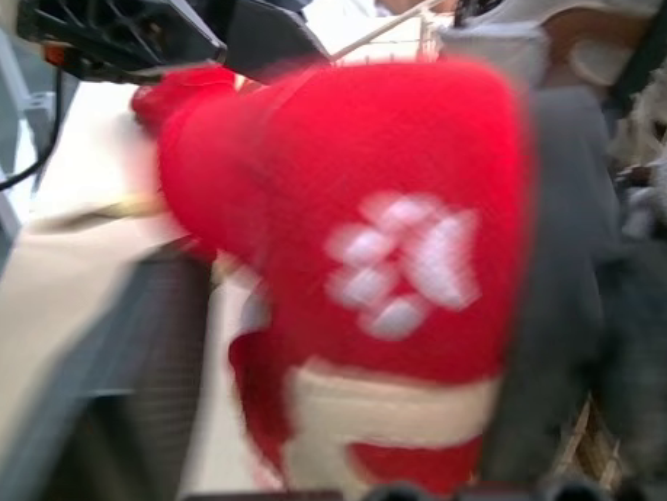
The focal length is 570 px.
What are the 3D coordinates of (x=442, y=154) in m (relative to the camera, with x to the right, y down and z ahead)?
(0.013, -0.012, 0.068)

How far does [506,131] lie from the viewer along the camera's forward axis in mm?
68

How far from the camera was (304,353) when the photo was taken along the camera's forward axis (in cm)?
7.8

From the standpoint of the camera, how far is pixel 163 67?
0.528 ft

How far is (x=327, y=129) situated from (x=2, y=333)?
0.301 metres

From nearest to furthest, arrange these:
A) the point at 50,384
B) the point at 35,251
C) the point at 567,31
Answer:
the point at 50,384
the point at 567,31
the point at 35,251

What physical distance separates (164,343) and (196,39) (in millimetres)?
108

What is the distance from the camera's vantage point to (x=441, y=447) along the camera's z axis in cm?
7.9

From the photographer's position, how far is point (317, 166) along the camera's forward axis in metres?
0.068

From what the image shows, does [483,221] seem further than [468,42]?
No

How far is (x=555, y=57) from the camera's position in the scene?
165 mm

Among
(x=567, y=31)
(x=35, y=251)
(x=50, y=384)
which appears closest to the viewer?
(x=50, y=384)

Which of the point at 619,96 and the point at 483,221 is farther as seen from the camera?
the point at 619,96

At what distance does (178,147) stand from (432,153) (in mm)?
39

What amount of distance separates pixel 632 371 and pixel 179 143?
0.072 metres

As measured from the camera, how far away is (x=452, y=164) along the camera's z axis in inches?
2.66

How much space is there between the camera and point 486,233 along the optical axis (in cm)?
6.9

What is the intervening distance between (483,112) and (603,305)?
1.33 inches

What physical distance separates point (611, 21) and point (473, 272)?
0.412 ft

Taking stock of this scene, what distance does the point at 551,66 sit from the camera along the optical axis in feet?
0.546

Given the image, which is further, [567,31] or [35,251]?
[35,251]

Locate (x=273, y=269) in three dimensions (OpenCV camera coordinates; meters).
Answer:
(-0.008, 0.002, 0.075)

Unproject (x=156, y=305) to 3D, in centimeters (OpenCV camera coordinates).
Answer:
(-2.4, 0.7, 7.7)
